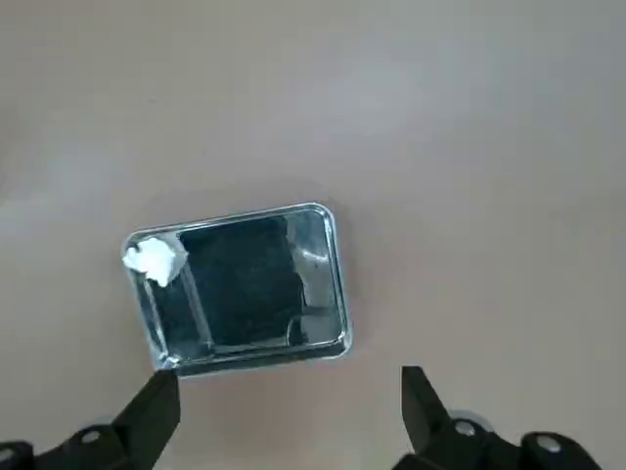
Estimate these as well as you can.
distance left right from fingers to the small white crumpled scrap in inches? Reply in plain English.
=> Roughly 7.6 inches to the left for the small white crumpled scrap.
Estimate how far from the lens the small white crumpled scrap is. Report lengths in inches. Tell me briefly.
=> About 18.7 inches.
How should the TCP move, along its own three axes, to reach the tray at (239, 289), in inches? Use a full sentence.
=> You'd move 3.5 inches to the left, 2.0 inches down and 12.7 inches forward.
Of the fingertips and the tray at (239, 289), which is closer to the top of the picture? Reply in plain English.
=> The tray at (239, 289) is closer to the top edge than the fingertips.
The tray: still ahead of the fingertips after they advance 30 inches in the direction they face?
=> no
